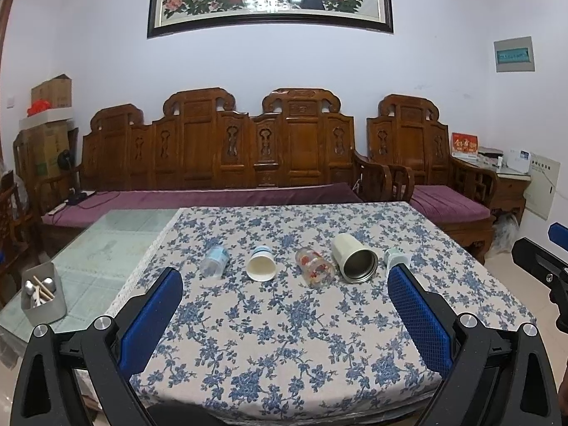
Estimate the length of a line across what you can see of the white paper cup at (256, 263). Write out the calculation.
Real span ≈ 6.8 cm
Endpoints: (246, 263), (275, 263)
Apparent span = 275 − 246 = 29 px
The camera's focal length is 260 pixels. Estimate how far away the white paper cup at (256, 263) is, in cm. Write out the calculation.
Distance from the camera = focal length × real span ÷ apparent span = 260 × 6.8 ÷ 29 = 61.0 cm
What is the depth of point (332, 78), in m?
1.609
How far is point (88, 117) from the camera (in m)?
1.584
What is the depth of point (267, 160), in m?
1.659
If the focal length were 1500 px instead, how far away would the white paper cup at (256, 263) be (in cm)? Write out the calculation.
Distance from the camera = focal length × real span ÷ apparent span = 1500 × 6.8 ÷ 29 = 351.7 cm
